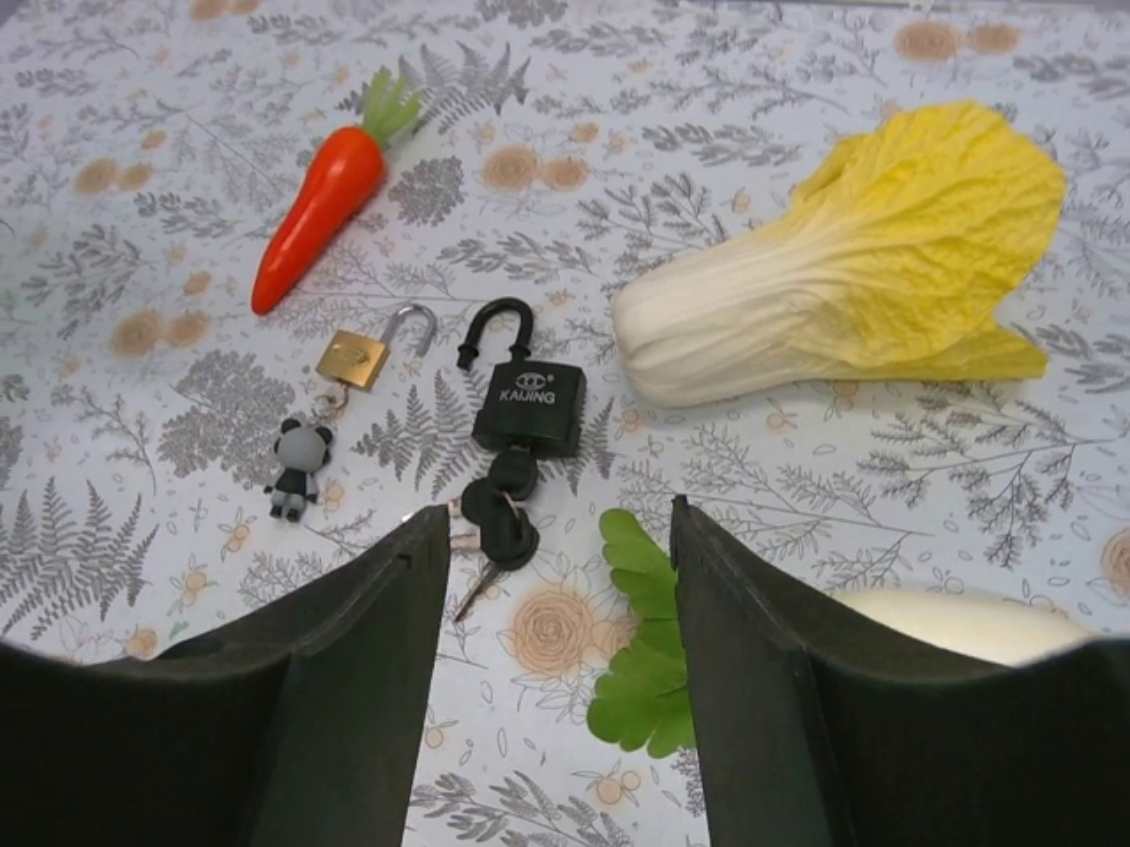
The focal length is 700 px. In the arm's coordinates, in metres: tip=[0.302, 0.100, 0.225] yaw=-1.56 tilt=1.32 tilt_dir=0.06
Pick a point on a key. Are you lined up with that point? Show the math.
Key: at (507, 539)
Going straight down, the gripper lands at: (642, 647)
Gap right in the picture ≈ -0.067 m
Gap up in the picture ≈ 0.057 m
Picture right, in the arm's axes = (cos(yaw), sin(yaw)) = (cos(-1.56), sin(-1.56)) = (0.011, -1.000)
Picture up, in the arm's axes = (-sin(yaw), cos(yaw)) = (1.000, 0.011)
Move = gap right × picture right + gap up × picture up = -0.067 × (0.011, -1.000) + 0.057 × (1.000, 0.011) = (0.056, 0.068) m
New position = tip + move = (0.302, 0.100) + (0.056, 0.068) = (0.358, 0.168) m
Distance to move = √(0.056² + 0.068²) = 0.088 m
Lined up (within 0.02 m)? 0.088 ≥ 0.02, so no
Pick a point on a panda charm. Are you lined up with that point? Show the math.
Panda charm: at (304, 445)
Going straight down, the gripper lands at: (642, 647)
Gap right in the picture ≈ -0.191 m
Gap up in the picture ≈ 0.117 m
Picture right, in the arm's axes = (cos(yaw), sin(yaw)) = (cos(-1.56), sin(-1.56)) = (0.011, -1.000)
Picture up, in the arm's axes = (-sin(yaw), cos(yaw)) = (1.000, 0.011)
Move = gap right × picture right + gap up × picture up = -0.191 × (0.011, -1.000) + 0.117 × (1.000, 0.011) = (0.115, 0.192) m
New position = tip + move = (0.302, 0.100) + (0.115, 0.192) = (0.417, 0.292) m
Distance to move = √(0.115² + 0.192²) = 0.224 m
Lined up (within 0.02 m)? 0.224 ≥ 0.02, so no
